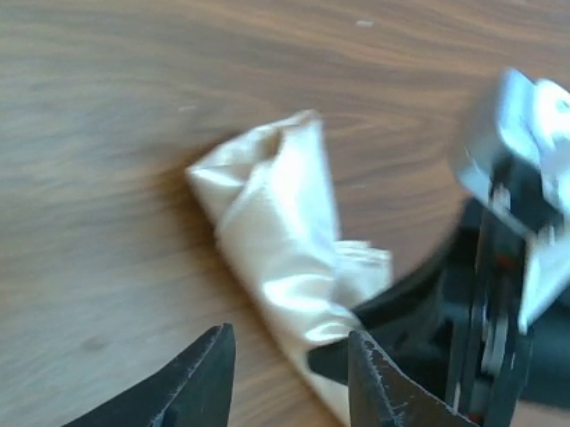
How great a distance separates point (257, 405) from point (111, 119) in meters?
0.161

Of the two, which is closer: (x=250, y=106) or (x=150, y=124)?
(x=150, y=124)

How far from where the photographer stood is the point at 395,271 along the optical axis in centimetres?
35.2

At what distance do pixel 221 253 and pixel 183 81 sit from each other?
84 mm

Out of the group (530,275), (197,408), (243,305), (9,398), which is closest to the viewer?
(197,408)

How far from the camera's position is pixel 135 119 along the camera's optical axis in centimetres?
24.6

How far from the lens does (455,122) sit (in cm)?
39.1

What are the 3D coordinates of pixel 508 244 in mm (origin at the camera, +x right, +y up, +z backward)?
(82, -11, -194)

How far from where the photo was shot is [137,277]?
246 millimetres

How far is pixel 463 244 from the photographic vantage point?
0.216 m

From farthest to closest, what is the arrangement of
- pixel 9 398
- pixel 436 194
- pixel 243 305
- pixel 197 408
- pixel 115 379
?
pixel 436 194 > pixel 243 305 > pixel 115 379 > pixel 9 398 > pixel 197 408

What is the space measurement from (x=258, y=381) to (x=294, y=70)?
17.0cm

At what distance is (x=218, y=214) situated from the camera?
24.9 centimetres

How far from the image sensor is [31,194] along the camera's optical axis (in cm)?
22.0

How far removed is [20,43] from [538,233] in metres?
0.203

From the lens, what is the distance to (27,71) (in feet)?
0.722

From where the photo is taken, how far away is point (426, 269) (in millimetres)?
236

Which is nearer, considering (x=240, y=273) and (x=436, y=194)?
(x=240, y=273)

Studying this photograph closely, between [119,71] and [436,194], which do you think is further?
[436,194]

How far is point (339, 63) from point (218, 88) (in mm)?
85

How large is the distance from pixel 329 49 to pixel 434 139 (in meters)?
0.108

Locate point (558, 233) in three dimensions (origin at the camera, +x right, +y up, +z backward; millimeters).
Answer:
(85, -6, -163)

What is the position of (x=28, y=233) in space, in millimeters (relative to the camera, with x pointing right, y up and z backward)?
(-101, -8, -219)
